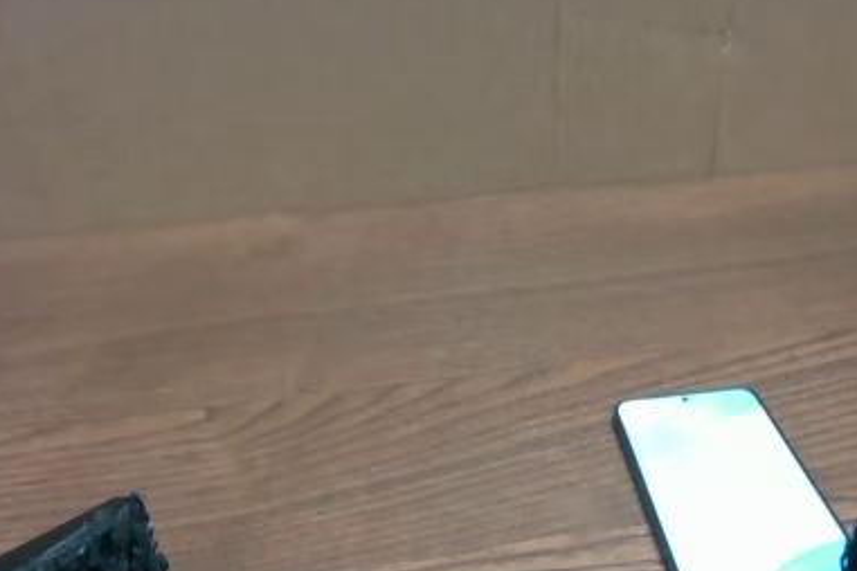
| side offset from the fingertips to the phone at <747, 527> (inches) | right by 3.8 |
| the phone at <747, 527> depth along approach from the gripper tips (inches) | 6.1 |
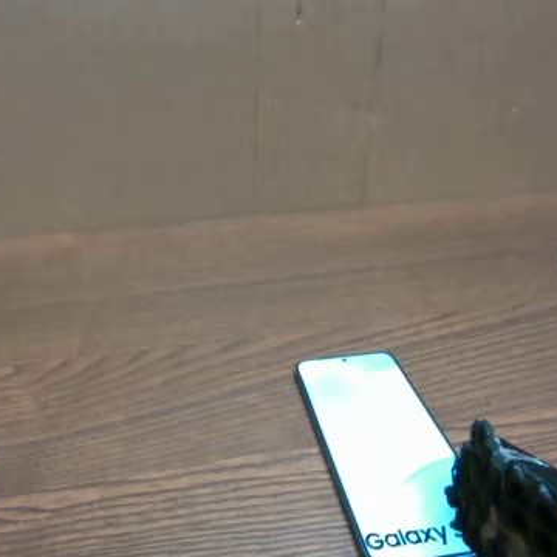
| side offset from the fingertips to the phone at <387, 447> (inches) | right by 3.8 |
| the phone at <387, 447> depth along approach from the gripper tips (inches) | 6.2 |
